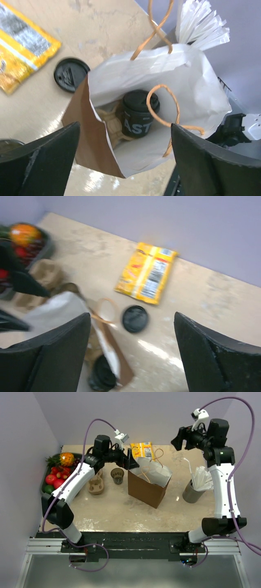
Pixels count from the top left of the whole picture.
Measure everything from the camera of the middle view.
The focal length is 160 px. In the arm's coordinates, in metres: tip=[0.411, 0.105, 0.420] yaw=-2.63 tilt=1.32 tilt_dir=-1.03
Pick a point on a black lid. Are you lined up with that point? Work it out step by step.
Black lid: at (135, 318)
Where the gripper would land if it went straight down: (147, 356)
Gap right in the picture ~ -0.036 m
Gap up in the picture ~ 0.119 m
Picture right, in the arm's axes = (cos(yaw), sin(yaw)) = (cos(-2.63), sin(-2.63)) = (-0.872, -0.490)
Picture up, in the arm's axes = (-sin(yaw), cos(yaw)) = (0.490, -0.872)
Move = gap right * picture right + gap up * picture up = -0.036 * (-0.872, -0.490) + 0.119 * (0.490, -0.872) = (0.090, -0.086) m
New position = tip + move = (0.411, 0.105) + (0.090, -0.086) = (0.501, 0.019) m
Distance to move = sqrt(0.090**2 + (-0.086)**2) = 0.124 m
Lined up (within 0.02 m)? 0.124 >= 0.02, so no
